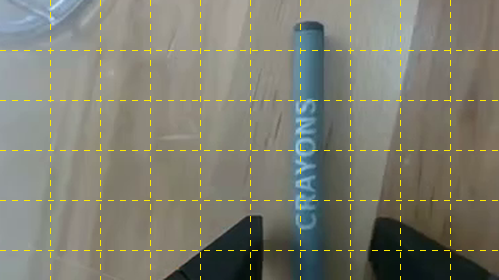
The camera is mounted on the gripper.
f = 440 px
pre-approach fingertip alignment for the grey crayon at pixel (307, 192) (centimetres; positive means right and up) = (-0.6, 1.6)
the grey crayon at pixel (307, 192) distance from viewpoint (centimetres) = 9.8
